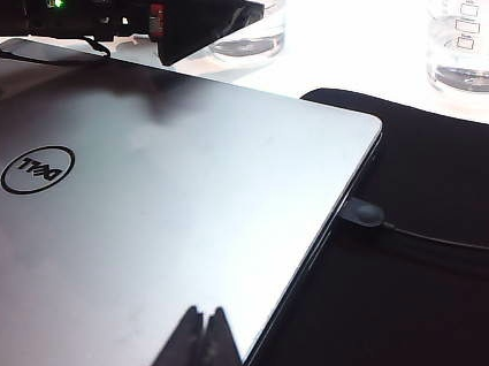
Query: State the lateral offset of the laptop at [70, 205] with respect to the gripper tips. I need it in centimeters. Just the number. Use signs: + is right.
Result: -8.9
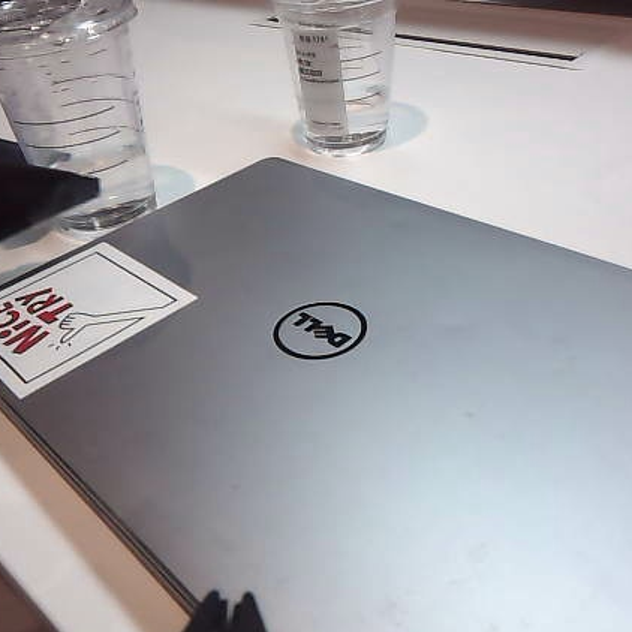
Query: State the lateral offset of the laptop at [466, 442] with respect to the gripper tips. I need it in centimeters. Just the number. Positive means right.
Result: 6.4
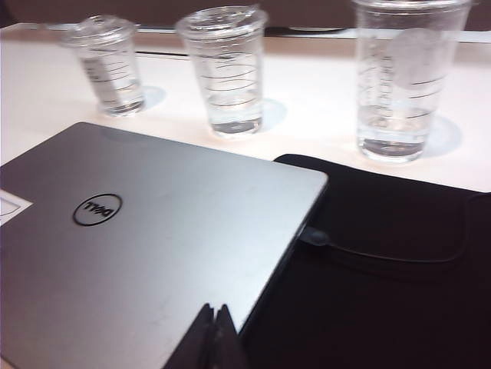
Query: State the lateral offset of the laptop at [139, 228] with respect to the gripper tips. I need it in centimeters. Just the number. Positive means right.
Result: -7.9
